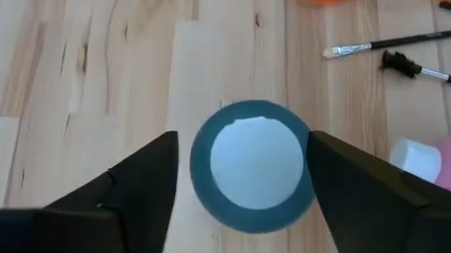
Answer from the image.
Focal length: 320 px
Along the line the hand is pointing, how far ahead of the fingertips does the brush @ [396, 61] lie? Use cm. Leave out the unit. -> 15.3
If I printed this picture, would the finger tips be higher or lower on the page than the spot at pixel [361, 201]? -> higher
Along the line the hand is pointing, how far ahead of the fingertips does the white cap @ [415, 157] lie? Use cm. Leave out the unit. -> 8.6
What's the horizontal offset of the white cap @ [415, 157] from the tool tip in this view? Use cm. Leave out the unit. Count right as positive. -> 12.0
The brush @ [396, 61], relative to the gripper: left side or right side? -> right
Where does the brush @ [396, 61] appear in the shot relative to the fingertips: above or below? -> above
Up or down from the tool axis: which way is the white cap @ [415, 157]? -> down
